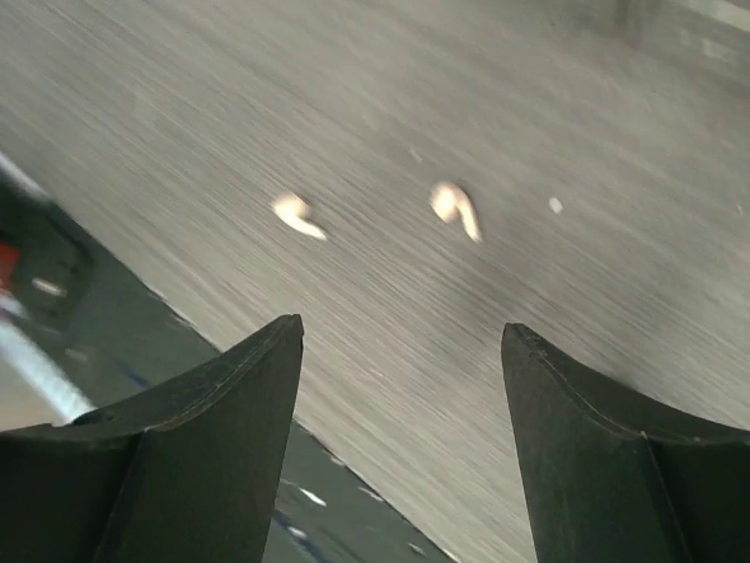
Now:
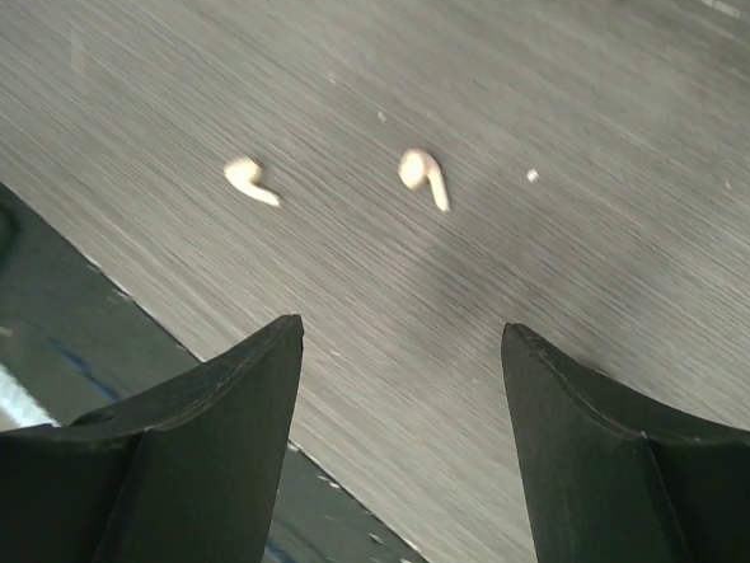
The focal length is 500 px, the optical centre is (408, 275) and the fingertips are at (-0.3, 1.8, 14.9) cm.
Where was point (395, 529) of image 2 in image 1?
[435, 540]
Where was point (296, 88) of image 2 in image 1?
[339, 132]
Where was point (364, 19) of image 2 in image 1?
[398, 70]
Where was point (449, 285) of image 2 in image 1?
[481, 307]
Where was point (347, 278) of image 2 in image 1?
[387, 303]
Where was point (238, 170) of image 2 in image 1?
[287, 207]
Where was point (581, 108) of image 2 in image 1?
[599, 143]
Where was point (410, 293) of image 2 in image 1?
[445, 315]
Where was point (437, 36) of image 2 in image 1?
[465, 82]
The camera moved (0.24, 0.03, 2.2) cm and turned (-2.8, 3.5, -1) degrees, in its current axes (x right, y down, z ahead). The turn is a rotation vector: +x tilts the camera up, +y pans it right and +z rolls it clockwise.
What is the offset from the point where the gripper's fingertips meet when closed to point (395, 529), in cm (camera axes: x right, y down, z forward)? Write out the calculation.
In image 1: (435, 540)
Lens distortion: small, but the point shifts too little to triangulate reliably
Depth ≈ 26.1 cm
Right of the camera = (x − centre x) × depth ÷ focal length = (395 − 408) × 26.1 ÷ 500 = -0.7 cm
Down from the camera = (y − centre y) × depth ÷ focal length = (529 − 275) × 26.1 ÷ 500 = 13.3 cm
Offset = (right, down, depth) − fingertips = (-0.7, 13.3, 26.1) − (-0.3, 1.8, 14.9) = (-0.4, 11.5, 11.2) cm
Would closing now pinch that exact spot? no
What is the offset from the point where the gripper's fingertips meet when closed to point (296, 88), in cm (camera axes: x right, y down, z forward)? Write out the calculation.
In image 1: (339, 132)
Lens distortion: small, but the point shifts too little to triangulate reliably
Depth ≈ 25.8 cm
Right of the camera = (x − centre x) × depth ÷ focal length = (296 − 408) × 25.8 ÷ 500 = -5.8 cm
Down from the camera = (y − centre y) × depth ÷ focal length = (88 − 275) × 25.8 ÷ 500 = -9.6 cm
Offset = (right, down, depth) − fingertips = (-5.8, -9.6, 25.8) − (-0.3, 1.8, 14.9) = (-5.5, -11.4, 10.9) cm
Would closing now pinch that exact spot? no
